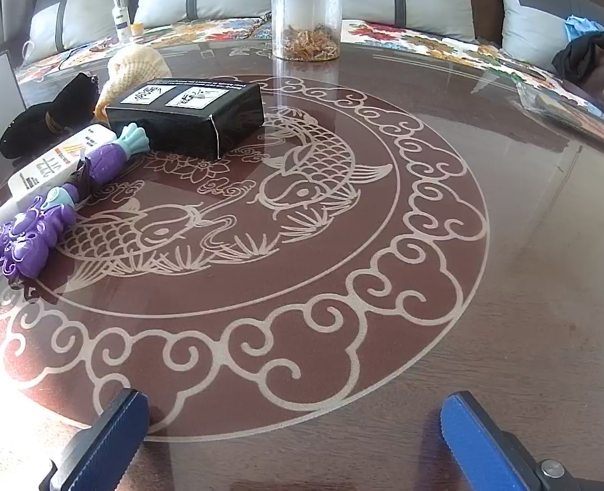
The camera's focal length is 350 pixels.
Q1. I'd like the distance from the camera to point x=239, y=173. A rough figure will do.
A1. 0.20 m

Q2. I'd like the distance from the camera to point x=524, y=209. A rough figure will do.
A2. 0.19 m

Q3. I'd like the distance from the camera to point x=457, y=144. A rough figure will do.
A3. 0.24 m

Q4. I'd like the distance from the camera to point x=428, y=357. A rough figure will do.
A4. 0.12 m

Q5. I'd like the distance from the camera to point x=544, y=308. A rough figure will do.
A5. 0.14 m

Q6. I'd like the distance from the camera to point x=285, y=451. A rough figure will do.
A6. 0.10 m

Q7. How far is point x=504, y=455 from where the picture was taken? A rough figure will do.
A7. 0.07 m

